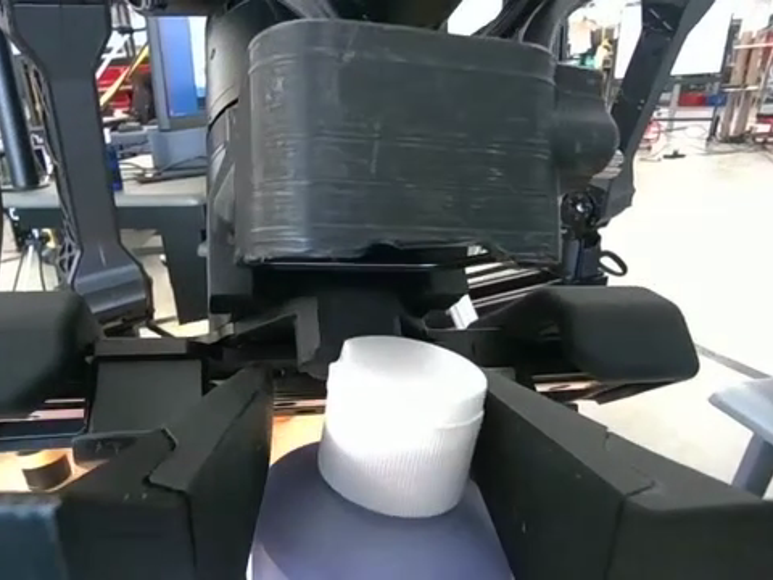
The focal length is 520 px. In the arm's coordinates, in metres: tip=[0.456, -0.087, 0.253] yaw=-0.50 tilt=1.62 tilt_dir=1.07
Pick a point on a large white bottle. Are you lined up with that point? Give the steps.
Large white bottle: at (374, 513)
Where the gripper would land if lowered vertically: (368, 385)
Offset right in the picture: about -0.002 m
Offset up in the picture: about -0.028 m
Picture right, in the arm's axes = (cos(yaw), sin(yaw)) = (cos(-0.50), sin(-0.50)) = (0.878, -0.479)
Picture up, in the arm's axes = (-sin(yaw), cos(yaw)) = (0.479, 0.878)
Move = offset right * picture right + offset up * picture up = -0.002 * (0.878, -0.479) + (-0.028) * (0.479, 0.878) = (-0.015, -0.024) m
Goal = tip + move = (0.456, -0.087) + (-0.015, -0.024) = (0.441, -0.111) m
Length of the move = sqrt((-0.015)^2 + (-0.024)^2) = 0.028 m
Lined up (within 0.02 m)? 0.028 >= 0.02, so no
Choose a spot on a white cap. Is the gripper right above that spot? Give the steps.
White cap: at (406, 389)
Where the gripper would land if lowered vertically: (368, 385)
Offset right in the picture: about 0.005 m
Offset up in the picture: about -0.026 m
Picture right, in the arm's axes = (cos(yaw), sin(yaw)) = (cos(-0.50), sin(-0.50)) = (0.878, -0.479)
Picture up, in the arm's axes = (-sin(yaw), cos(yaw)) = (0.479, 0.878)
Move = offset right * picture right + offset up * picture up = 0.005 * (0.878, -0.479) + (-0.026) * (0.479, 0.878) = (-0.008, -0.025) m
Goal = tip + move = (0.456, -0.087) + (-0.008, -0.025) = (0.448, -0.112) m
Length of the move = sqrt((-0.008)^2 + (-0.025)^2) = 0.026 m
Lined up (within 0.02 m)? 0.026 >= 0.02, so no
